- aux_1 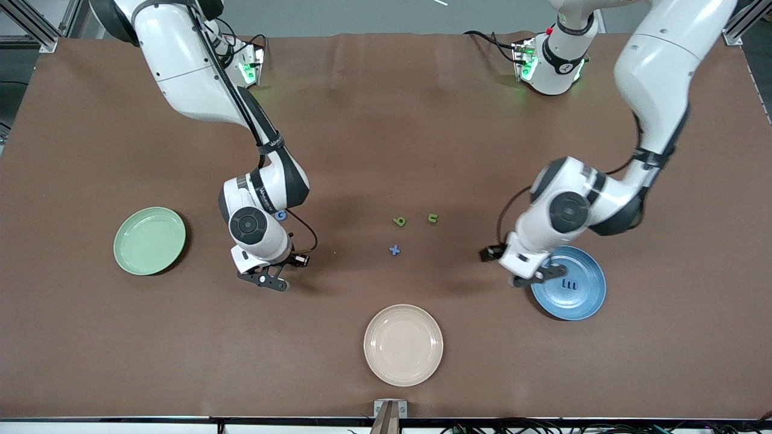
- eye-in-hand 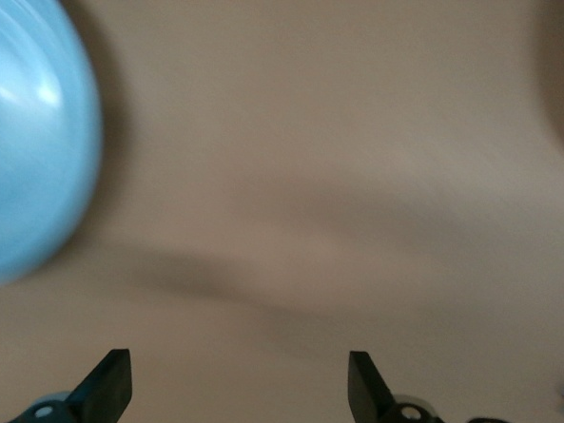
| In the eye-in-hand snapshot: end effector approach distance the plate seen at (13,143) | 2 in. |
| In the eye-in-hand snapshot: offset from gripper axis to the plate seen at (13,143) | 5 in to the left, 4 in up. |
